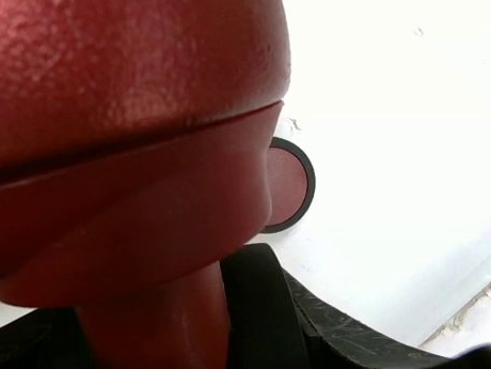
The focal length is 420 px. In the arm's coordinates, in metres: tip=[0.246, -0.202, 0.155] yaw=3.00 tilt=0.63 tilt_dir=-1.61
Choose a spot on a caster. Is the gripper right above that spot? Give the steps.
Caster: at (155, 362)
Going straight down, the gripper lands at: (193, 272)
Offset right in the image ≈ -0.002 m
Offset up in the image ≈ 0.004 m
Image right, in the arm's axes = (cos(yaw), sin(yaw)) = (cos(3.00), sin(3.00)) = (-0.990, 0.141)
Image up, in the arm's axes = (-sin(yaw), cos(yaw)) = (-0.141, -0.990)
Move = offset right · image right + offset up · image up = -0.002 · (-0.990, 0.141) + 0.004 · (-0.141, -0.990) = (0.001, -0.004) m
Target = tip + move = (0.246, -0.202) + (0.001, -0.004) = (0.247, -0.206) m
Length of the move = √(0.001² + (-0.004)²) = 0.004 m
Lined up (within 0.02 m)? 0.004 < 0.02, so yes
